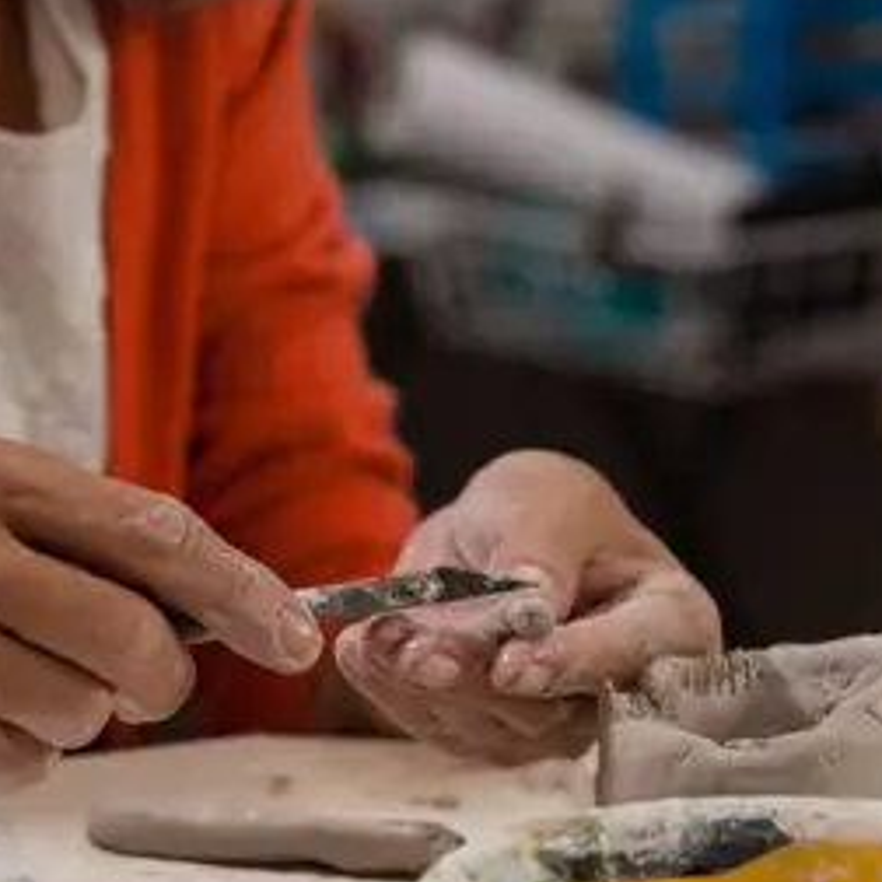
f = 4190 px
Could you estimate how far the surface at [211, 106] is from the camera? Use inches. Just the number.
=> 51.3
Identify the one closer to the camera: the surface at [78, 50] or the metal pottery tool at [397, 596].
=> metal pottery tool at [397, 596]
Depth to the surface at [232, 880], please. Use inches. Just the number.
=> 41.3
